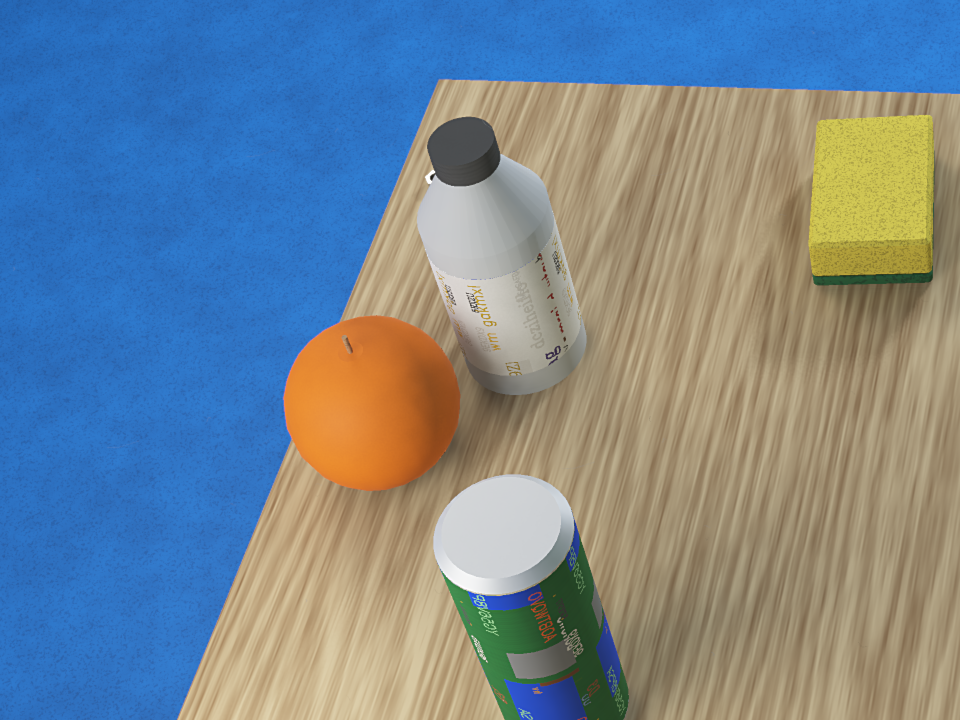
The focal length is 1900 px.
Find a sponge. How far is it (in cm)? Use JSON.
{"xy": [873, 201], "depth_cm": 89.8}
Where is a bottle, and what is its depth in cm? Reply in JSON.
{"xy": [499, 262], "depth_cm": 83.9}
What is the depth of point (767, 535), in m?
0.828
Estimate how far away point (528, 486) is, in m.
0.705
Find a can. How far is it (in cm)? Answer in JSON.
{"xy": [530, 601], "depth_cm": 68.8}
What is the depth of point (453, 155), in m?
0.818
